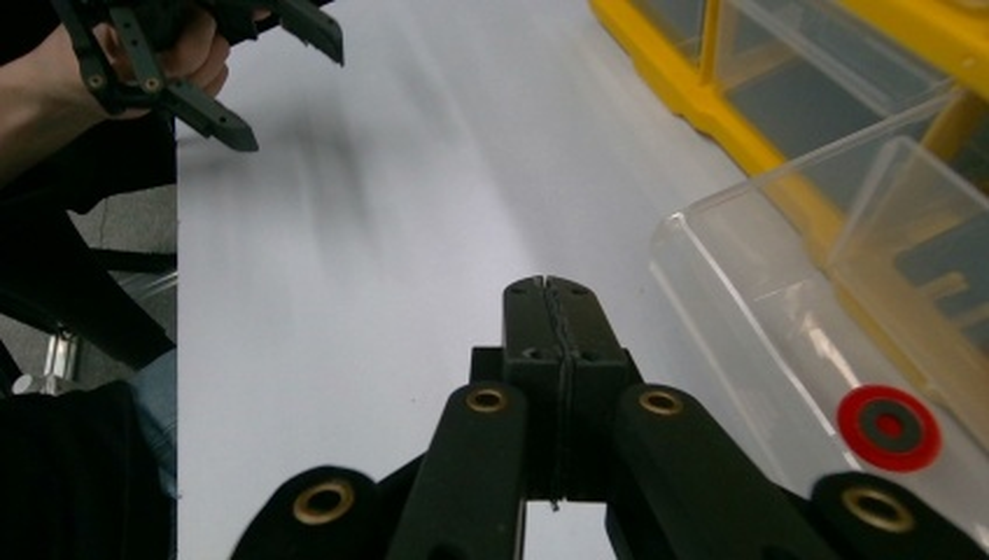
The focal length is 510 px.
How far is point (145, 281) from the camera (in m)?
1.101
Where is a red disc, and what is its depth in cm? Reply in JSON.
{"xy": [887, 425], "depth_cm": 18.6}
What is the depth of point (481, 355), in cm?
9.3
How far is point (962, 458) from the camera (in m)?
0.185
